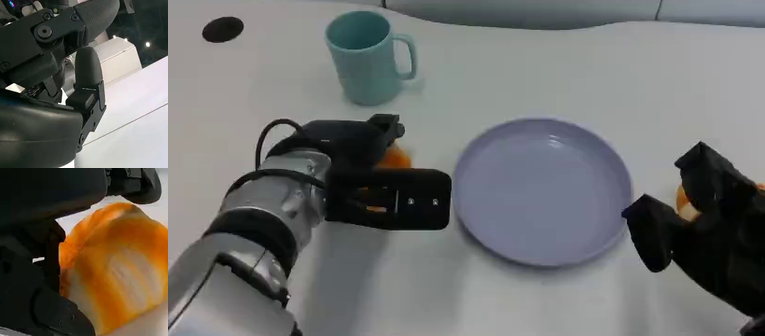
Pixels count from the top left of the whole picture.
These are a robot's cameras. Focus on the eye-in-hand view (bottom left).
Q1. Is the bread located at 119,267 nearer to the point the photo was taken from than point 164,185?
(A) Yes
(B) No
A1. A

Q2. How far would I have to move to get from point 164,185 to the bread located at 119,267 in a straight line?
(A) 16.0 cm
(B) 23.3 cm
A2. A

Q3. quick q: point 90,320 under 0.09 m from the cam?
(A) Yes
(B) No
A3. B

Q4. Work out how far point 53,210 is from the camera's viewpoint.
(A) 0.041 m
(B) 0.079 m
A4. B

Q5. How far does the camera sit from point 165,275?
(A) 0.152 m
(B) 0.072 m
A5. A

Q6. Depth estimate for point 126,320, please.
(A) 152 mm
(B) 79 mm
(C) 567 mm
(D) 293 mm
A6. A

